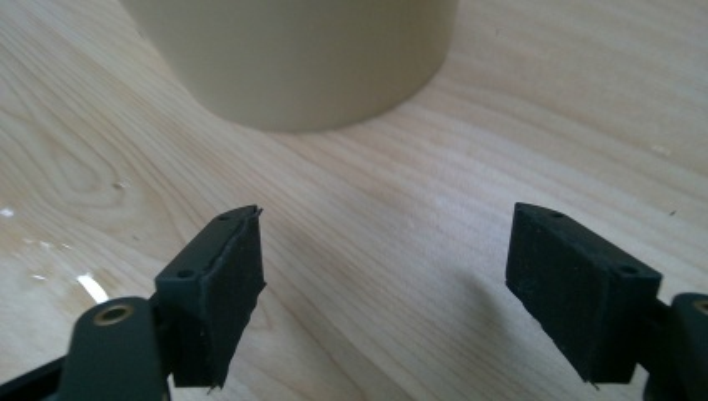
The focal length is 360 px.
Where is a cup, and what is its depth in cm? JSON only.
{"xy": [291, 64], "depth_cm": 11.5}
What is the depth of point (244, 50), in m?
0.112
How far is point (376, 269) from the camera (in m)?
0.119
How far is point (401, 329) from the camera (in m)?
0.110
